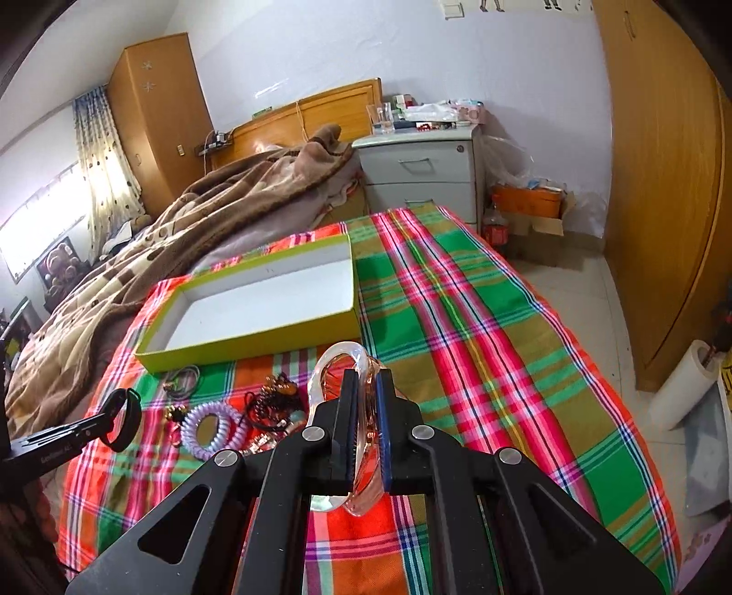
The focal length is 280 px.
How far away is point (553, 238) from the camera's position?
967 mm

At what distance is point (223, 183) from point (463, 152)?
3.667 ft

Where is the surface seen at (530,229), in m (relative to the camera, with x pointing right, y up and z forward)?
(0.652, 0.303, 0.933)

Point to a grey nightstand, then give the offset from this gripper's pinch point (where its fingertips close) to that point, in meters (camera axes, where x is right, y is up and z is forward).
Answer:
(421, 174), offset (0.183, 0.462, 0.689)

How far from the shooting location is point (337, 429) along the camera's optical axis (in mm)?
77

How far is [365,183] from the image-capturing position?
927mm

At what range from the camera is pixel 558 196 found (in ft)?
2.757

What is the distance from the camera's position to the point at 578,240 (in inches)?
40.99

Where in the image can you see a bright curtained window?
(50, 214)

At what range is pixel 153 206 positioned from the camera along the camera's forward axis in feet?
5.852

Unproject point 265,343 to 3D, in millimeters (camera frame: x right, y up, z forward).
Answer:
(-90, -32, 243)

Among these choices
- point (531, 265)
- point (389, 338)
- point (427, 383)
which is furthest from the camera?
point (531, 265)

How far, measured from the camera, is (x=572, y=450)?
0.127 m

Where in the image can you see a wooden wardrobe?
(663,182)

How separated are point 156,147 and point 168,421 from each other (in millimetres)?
2098

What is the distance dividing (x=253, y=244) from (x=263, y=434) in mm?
562

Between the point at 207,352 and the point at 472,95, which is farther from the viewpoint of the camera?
the point at 472,95

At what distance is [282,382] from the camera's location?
204mm

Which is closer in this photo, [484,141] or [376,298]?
[376,298]

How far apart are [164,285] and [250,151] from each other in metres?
1.514
